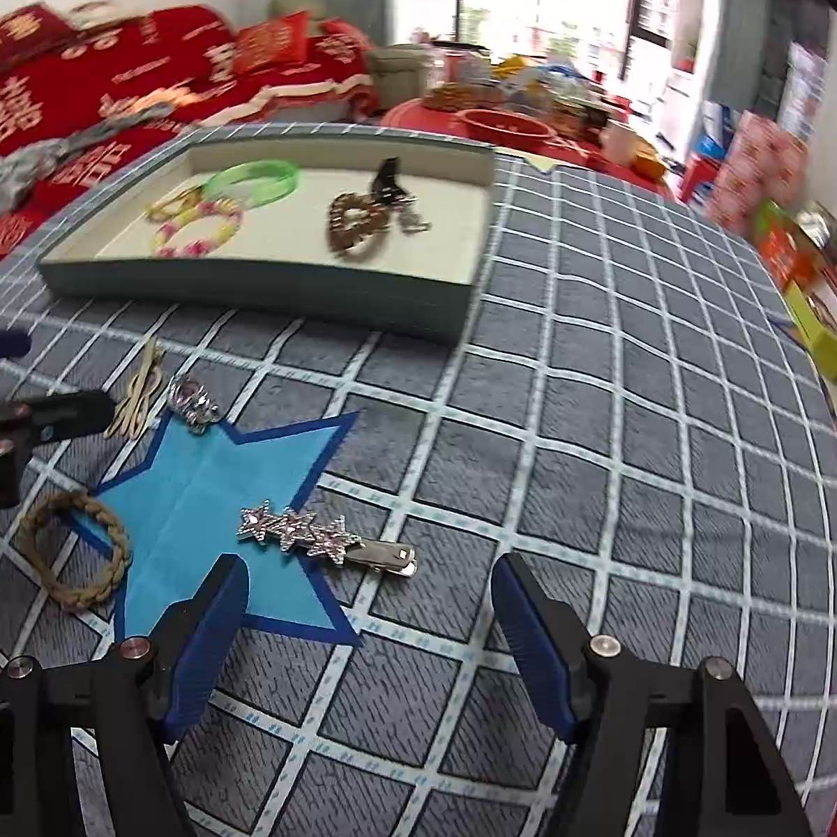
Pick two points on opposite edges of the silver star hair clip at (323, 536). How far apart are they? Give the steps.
Real span ≈ 6.3 cm
Endpoints: (240, 516), (416, 559)
Span in pixels = √((416 - 240)² + (559 - 516)²) = 181 px
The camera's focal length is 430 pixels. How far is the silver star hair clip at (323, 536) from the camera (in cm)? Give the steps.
Distance = focal length · real span / span in pixels = 430 · 6.3 / 181 = 15.0 cm
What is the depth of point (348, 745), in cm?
10.8
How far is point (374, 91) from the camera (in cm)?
171.7
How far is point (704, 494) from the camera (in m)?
0.15
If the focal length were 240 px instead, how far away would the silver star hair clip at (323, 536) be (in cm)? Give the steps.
Distance = focal length · real span / span in pixels = 240 · 6.3 / 181 = 8.4 cm
